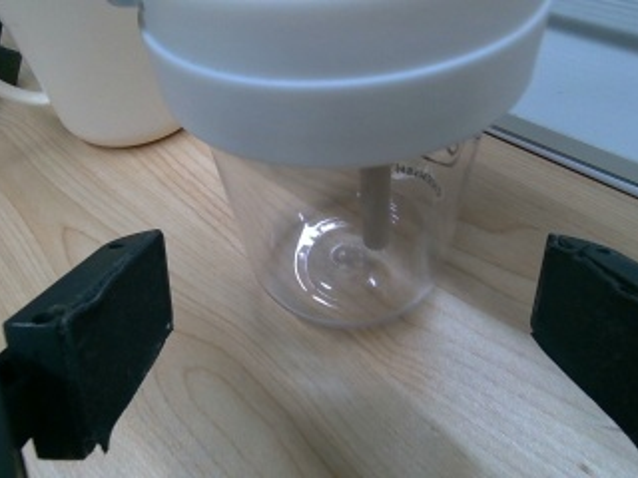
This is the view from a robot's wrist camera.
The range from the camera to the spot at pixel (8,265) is 7.2 inches.
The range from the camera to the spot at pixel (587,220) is 6.8 inches.
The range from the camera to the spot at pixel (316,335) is 6.0 inches.
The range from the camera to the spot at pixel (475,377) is 5.4 inches.
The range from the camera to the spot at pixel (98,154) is 8.9 inches.
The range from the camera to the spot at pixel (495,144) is 8.0 inches.
